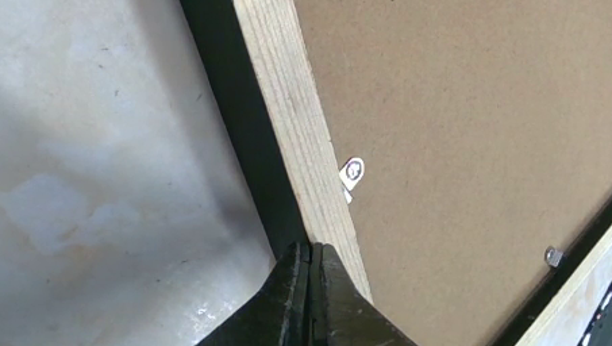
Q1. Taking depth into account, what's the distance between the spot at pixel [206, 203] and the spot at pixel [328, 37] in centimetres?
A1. about 5.3 cm

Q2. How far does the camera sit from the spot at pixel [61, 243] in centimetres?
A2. about 12.6 cm

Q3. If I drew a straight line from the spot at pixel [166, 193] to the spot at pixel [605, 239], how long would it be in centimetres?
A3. about 25.9 cm

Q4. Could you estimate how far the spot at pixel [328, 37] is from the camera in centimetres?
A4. about 15.2 cm

